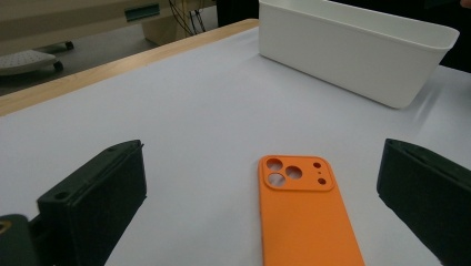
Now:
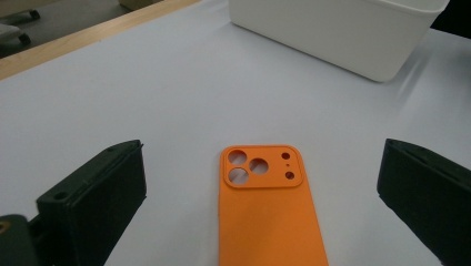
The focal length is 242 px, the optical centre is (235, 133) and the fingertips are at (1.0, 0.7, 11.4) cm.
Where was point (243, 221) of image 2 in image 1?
[283, 217]
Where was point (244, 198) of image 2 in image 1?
[283, 198]
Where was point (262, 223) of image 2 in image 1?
[300, 220]
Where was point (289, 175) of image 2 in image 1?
[321, 181]
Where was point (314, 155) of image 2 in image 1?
[342, 167]
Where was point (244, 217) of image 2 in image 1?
[284, 214]
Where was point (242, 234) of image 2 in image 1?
[283, 228]
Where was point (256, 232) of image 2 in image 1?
[295, 227]
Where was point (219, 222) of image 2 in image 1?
[261, 217]
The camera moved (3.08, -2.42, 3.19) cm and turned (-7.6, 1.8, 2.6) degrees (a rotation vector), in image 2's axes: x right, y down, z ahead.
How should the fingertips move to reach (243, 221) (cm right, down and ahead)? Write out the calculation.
Same point in image 1: (283, 217)
Lens distortion: small
Without the rotation = (283, 217) rotated by (7.6, -1.8, -2.6) degrees = (276, 180)
Shift in y = 180 - 221 = -41 px
Pixels from centre = 180 - 133 = 47 px
Depth = (focal length * move down - pixels from centre * move ahead) / shift = (242 * (-2.42) - 47 * 3.19) / (-41) = (-585.64 - 149.93) / (-41) = -735.57 / (-41) = 17.9 cm
Right of the camera = (x - centre x) * depth / focal length = (243 - 235) * 17.9 / 242 = 0.6 cm
Down from the camera = (y - centre y) * depth / focal length = (221 - 133) * 17.9 / 242 = 6.5 cm
Offset = (right, down, depth) - fingertips = (0.6, 6.5, 17.9) - (1.0, 0.7, 11.4) = (-0.4, 5.8, 6.5) cm
If I closed now, would that point be between the fingertips? no
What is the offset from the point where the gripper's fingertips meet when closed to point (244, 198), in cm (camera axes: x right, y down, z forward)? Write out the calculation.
Same point in image 1: (283, 198)
Lens distortion: small
Without the rotation = (283, 198) rotated by (7.6, -1.8, -2.6) degrees = (276, 162)
Shift in y = 162 - 198 = -36 px
Pixels from centre = 162 - 133 = 29 px
Depth = (focal length * move down - pixels from centre * move ahead) / shift = (242 * (-2.42) - 29 * 3.19) / (-36) = (-585.64 - 92.51) / (-36) = -678.15 / (-36) = 18.8 cm
Right of the camera = (x - centre x) * depth / focal length = (244 - 235) * 18.8 / 242 = 0.7 cm
Down from the camera = (y - centre y) * depth / focal length = (198 - 133) * 18.8 / 242 = 5.0 cm
Offset = (right, down, depth) - fingertips = (0.7, 5.0, 18.8) - (1.0, 0.7, 11.4) = (-0.3, 4.3, 7.4) cm
If I closed now, would that point be between the fingertips? no
